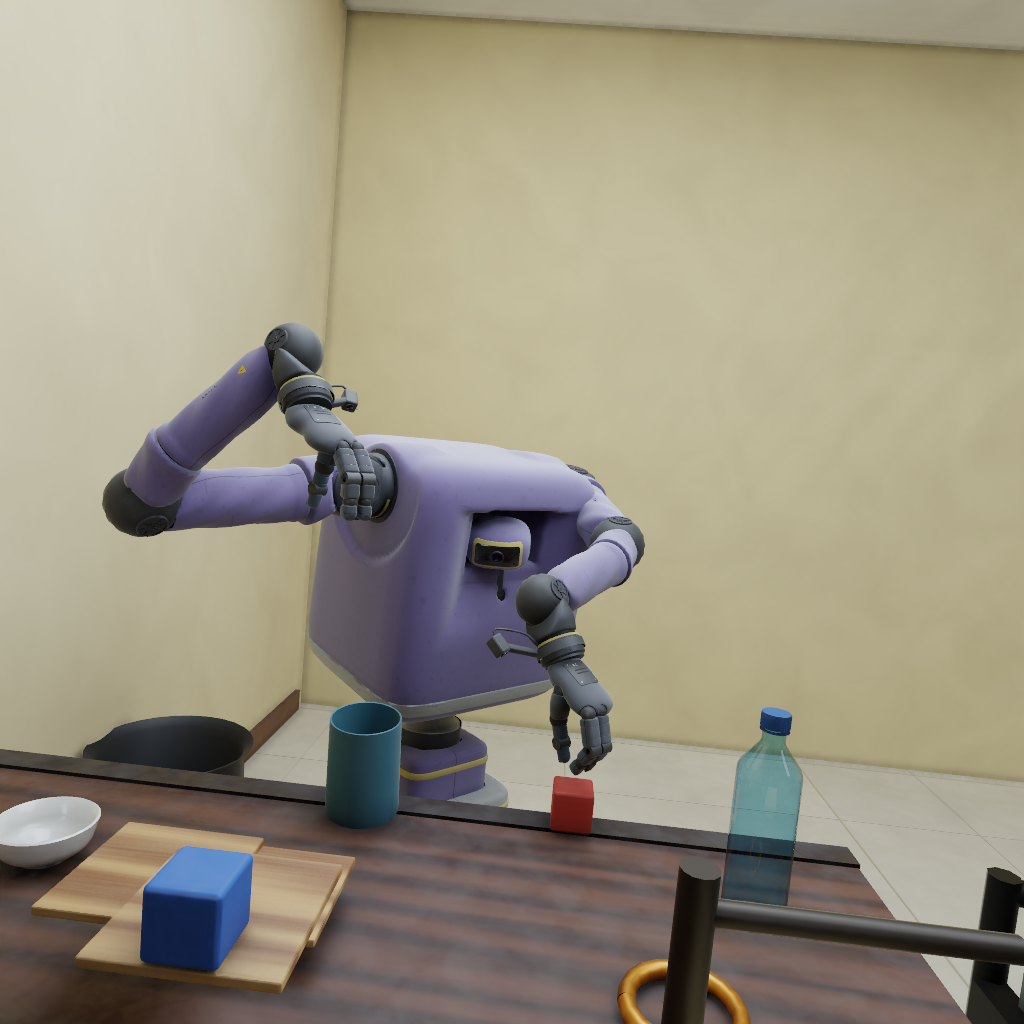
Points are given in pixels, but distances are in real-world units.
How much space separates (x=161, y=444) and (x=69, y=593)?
0.969m

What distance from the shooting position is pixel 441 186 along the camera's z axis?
3.138 m

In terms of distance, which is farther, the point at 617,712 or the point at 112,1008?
the point at 617,712

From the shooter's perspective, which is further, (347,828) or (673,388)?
(673,388)

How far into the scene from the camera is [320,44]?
2839 mm

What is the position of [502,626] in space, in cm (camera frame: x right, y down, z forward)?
(-1.6, 19.9, 128.2)

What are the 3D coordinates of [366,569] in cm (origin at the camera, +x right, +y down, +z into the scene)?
(-24.2, 9.6, 122.8)

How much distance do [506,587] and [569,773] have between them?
181.5cm

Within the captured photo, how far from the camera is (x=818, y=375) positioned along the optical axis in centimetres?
310.8

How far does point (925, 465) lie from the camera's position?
3.112m

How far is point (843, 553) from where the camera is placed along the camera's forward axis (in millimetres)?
3161

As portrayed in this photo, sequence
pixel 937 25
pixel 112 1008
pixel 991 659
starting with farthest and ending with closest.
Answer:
pixel 991 659, pixel 937 25, pixel 112 1008

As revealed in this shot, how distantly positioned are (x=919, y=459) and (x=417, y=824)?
2.934 m

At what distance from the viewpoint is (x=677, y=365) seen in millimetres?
3140

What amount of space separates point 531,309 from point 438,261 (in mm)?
449

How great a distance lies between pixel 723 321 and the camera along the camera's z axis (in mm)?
3114

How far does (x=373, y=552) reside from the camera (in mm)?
1235

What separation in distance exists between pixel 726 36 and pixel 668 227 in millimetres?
788

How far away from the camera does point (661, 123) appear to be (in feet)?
10.055

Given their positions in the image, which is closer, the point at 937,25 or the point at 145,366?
the point at 145,366

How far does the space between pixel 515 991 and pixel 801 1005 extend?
25.4cm

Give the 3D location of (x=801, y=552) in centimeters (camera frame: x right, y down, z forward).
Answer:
(124.3, 17.4, 317.2)

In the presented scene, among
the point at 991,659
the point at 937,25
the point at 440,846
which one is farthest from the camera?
the point at 991,659
